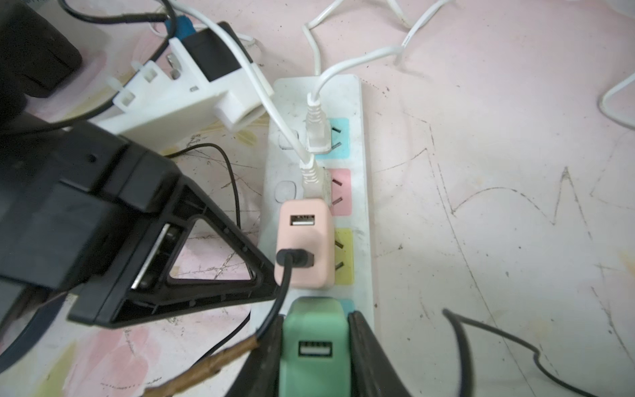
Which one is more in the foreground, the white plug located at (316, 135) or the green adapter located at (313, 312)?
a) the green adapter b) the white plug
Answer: a)
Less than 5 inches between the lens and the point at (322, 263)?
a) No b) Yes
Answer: b)
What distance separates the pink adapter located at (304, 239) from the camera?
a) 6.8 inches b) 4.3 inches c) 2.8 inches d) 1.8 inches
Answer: b)
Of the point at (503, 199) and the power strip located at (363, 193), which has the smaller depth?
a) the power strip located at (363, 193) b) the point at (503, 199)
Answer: a)
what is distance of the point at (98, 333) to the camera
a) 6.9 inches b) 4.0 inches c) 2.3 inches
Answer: a)
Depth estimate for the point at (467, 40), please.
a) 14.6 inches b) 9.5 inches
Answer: b)
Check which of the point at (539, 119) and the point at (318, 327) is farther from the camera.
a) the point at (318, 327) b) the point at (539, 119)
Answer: b)
